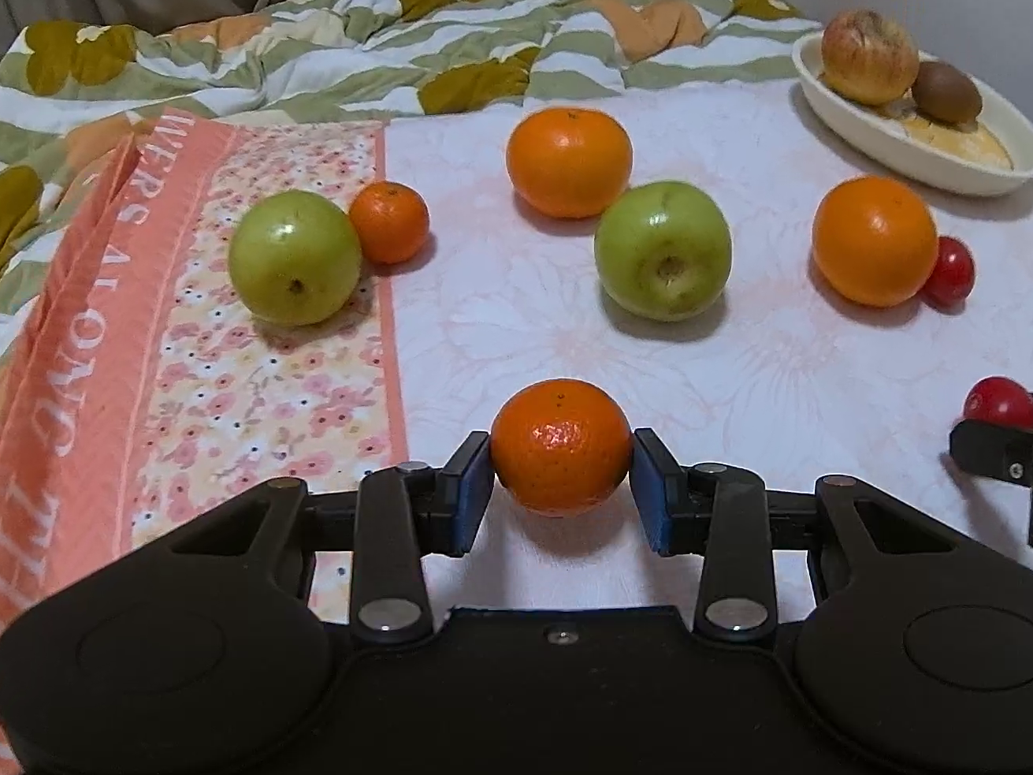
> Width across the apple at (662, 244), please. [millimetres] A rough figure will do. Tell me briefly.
The real width of the apple at (662, 244) is roughly 51 mm.
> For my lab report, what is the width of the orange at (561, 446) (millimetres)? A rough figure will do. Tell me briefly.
The orange at (561, 446) is roughly 35 mm across.
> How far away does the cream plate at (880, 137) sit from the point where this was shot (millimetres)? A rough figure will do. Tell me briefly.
Measured from the camera, the cream plate at (880, 137) is 293 mm away.
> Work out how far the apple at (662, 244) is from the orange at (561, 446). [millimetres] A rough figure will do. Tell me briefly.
As the crow flies, the apple at (662, 244) to the orange at (561, 446) is 93 mm.
